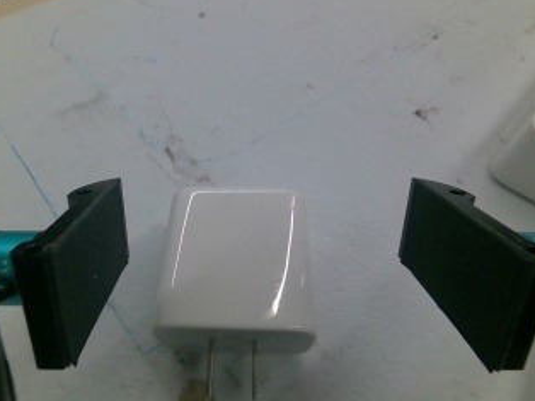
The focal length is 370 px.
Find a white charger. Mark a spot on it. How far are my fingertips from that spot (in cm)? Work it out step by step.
Where the fingertips would meet: pixel (263, 220), depth ≈ 11.4 cm
White charger: pixel (239, 265), depth ≈ 11.8 cm
Forward = object depth - fingertip depth = 11.8 - 11.4 = 0.4 cm
Right of the fingertips ≈ -0.7 cm
Down from the fingertips ≈ 1.4 cm
Straight-line distance = √(forward² + right² + down²) = √(0.4² + (-0.7)² + 1.4²) = 1.6 cm
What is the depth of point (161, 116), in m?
0.193
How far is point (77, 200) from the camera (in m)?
0.089
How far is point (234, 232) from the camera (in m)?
0.125
